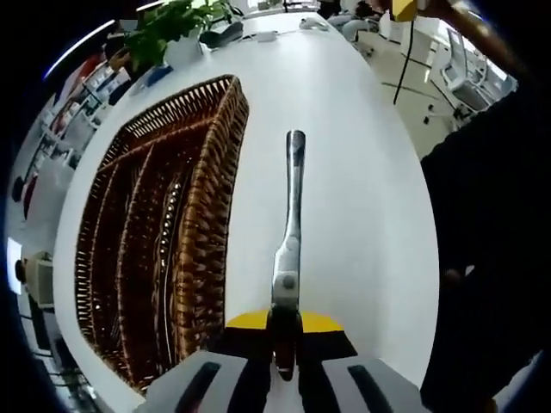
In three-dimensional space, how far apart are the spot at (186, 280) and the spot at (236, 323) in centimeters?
About 4.0 cm.

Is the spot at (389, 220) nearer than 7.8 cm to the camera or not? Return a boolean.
False

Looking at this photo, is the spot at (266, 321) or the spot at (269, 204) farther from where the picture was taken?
The spot at (269, 204).

